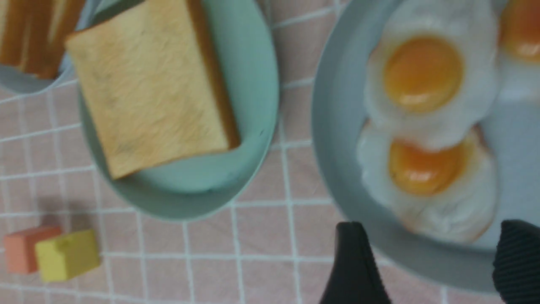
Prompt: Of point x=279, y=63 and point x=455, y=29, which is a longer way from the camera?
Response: point x=279, y=63

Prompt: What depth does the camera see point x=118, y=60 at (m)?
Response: roughly 0.280 metres

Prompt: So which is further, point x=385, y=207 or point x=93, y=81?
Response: point x=93, y=81

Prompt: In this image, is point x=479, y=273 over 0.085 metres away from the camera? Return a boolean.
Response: true

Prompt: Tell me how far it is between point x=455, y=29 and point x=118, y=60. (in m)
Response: roughly 0.224 metres

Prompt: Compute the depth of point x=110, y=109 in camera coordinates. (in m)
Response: roughly 0.297 metres

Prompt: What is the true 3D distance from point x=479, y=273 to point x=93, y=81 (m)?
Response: roughly 0.293 metres

